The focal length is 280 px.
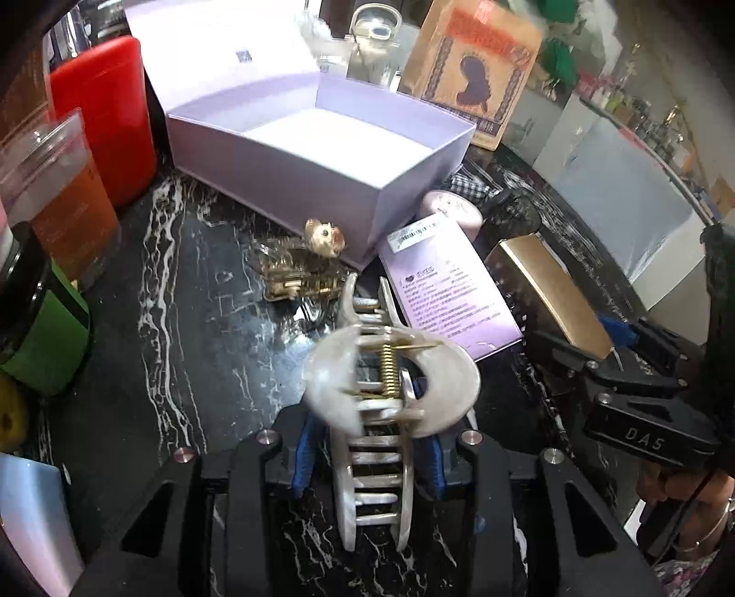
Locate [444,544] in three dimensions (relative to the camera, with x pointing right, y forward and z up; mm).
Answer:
(37, 96, -111)

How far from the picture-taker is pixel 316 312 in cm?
15.1

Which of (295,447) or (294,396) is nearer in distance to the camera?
(295,447)

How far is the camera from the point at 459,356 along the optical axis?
0.282 ft

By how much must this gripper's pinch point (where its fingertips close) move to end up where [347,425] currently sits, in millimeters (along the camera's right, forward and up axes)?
(-5, -60, 4)

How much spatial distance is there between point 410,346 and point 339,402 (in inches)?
1.20

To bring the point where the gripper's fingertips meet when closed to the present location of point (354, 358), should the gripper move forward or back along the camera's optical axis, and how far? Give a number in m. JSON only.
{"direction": "back", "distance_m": 0.045}

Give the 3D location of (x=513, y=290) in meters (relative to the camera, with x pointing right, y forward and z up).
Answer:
(0.091, 0.158, 0.012)

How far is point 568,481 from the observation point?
0.051 m

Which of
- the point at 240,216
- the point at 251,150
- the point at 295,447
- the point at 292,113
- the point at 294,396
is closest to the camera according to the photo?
the point at 295,447

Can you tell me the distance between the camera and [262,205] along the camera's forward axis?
0.180m

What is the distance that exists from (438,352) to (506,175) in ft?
1.130

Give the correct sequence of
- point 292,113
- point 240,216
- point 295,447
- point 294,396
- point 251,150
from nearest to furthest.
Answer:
point 295,447 < point 294,396 < point 251,150 < point 240,216 < point 292,113

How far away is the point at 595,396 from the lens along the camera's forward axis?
89 millimetres

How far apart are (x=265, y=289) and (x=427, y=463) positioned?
4.53 inches

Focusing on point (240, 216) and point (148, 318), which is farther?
point (240, 216)

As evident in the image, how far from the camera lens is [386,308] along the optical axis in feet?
0.429

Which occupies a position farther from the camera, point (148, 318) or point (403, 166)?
point (403, 166)

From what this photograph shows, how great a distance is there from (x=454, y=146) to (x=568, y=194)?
30.37 inches

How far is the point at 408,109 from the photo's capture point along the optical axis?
0.270 m

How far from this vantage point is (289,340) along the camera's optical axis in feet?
0.459

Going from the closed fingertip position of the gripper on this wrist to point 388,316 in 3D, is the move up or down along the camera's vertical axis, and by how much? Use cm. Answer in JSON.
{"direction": "up", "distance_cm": 3.2}

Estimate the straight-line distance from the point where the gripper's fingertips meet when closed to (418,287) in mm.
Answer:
57

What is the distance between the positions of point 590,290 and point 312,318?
270mm

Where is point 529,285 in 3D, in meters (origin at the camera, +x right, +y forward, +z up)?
(0.096, 0.146, 0.015)

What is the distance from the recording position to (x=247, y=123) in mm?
245

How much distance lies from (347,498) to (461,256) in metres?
0.131
